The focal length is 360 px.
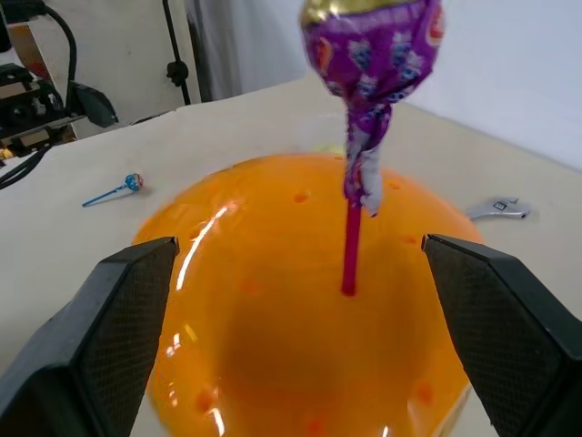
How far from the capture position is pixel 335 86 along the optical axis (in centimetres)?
8.3

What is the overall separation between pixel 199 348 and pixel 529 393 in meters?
0.090

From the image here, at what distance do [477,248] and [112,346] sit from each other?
0.080 meters

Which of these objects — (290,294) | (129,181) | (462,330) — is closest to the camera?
(462,330)

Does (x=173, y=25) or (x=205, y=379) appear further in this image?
(x=173, y=25)

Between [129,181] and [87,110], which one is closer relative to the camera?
[87,110]

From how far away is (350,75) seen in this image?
7.5 centimetres

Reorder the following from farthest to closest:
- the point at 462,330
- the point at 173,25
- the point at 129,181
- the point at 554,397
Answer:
the point at 173,25 → the point at 129,181 → the point at 462,330 → the point at 554,397

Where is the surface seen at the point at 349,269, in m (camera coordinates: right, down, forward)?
(0.021, 0.017, 0.118)

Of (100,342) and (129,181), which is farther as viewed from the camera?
(129,181)

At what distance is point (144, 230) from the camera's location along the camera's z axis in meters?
0.156

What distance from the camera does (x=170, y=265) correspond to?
99mm

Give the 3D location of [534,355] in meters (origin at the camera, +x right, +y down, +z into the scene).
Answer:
(0.043, 0.024, 0.061)

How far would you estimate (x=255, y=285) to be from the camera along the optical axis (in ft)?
0.432

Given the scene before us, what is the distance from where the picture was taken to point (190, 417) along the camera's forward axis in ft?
0.353

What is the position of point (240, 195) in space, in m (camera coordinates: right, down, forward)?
(-0.020, -0.010, 0.160)

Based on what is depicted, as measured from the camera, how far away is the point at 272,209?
0.153 metres

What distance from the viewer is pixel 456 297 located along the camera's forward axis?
86 mm

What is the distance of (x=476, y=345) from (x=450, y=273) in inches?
0.73

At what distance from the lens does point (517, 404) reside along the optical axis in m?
0.065

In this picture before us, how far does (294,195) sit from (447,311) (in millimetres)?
85

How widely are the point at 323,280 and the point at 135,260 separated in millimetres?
64

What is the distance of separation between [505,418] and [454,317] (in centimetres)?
2.3
